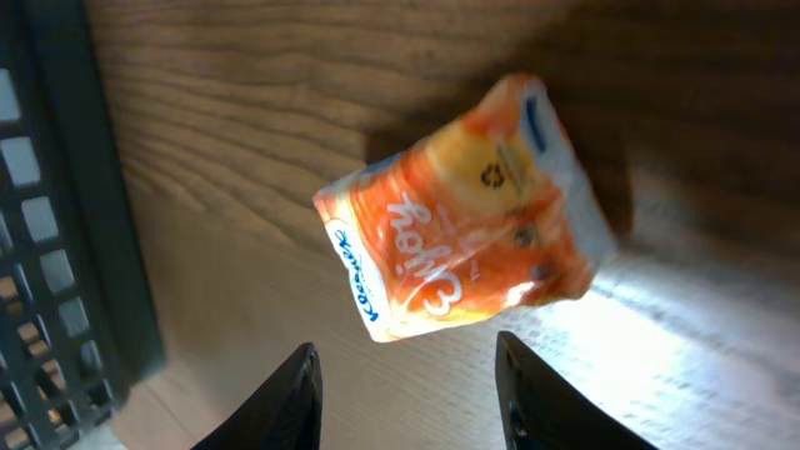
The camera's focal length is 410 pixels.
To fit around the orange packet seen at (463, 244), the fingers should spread 42mm.
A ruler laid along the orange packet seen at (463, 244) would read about 65mm.
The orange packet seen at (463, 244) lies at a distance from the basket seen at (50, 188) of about 274mm.
